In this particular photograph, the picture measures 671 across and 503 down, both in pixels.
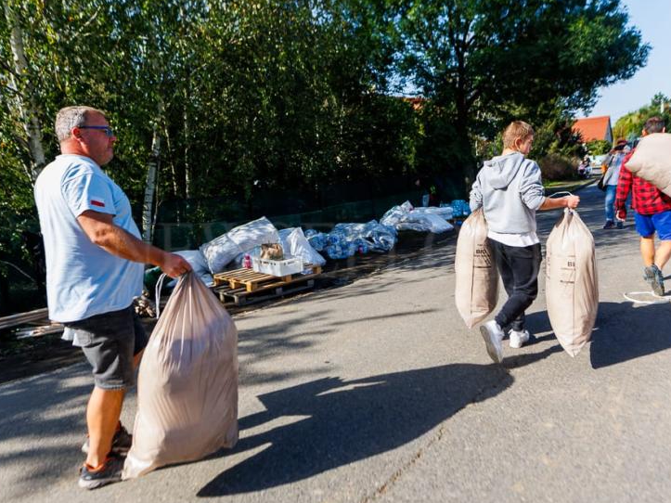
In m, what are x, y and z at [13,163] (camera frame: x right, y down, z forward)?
(-4.04, -1.10, 6.45)

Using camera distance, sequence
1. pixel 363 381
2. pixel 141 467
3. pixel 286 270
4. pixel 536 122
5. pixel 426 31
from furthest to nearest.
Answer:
1. pixel 536 122
2. pixel 426 31
3. pixel 286 270
4. pixel 363 381
5. pixel 141 467

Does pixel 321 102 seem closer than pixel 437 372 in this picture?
No

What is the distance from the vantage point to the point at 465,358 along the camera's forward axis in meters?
3.89

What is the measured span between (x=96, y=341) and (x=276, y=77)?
7466 mm

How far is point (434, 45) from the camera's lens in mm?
16415

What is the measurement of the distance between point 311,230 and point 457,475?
30.7ft

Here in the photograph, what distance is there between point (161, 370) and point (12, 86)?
5624 millimetres

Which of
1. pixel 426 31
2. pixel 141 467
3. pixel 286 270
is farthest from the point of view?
pixel 426 31

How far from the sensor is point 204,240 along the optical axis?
32.0ft

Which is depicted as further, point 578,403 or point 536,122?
point 536,122

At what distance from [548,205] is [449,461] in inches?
78.7

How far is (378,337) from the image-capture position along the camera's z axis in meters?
4.62

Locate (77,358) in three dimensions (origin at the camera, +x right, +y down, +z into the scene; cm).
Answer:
(-239, 100, 475)

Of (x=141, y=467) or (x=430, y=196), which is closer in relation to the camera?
(x=141, y=467)

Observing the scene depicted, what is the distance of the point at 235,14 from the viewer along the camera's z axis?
7.71 m

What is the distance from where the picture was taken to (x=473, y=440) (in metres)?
2.72

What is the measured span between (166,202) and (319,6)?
15.6 ft

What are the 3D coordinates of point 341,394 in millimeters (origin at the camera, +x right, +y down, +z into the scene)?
(37, 956, 3410)

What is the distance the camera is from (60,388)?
3.97 m

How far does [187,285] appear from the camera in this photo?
2.52m

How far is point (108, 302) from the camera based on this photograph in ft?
7.92

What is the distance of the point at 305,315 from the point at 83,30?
4.33 metres
